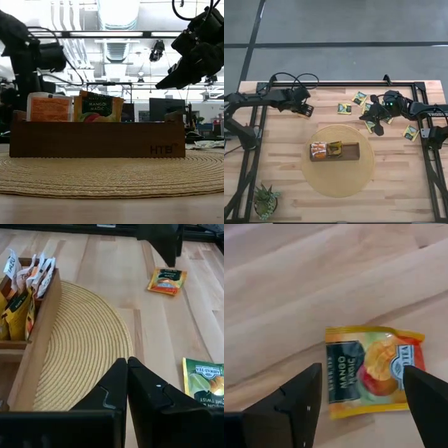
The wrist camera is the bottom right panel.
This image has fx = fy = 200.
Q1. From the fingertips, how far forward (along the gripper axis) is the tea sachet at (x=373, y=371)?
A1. ~1.3 in

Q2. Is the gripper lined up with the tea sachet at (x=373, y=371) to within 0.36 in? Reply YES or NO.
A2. NO

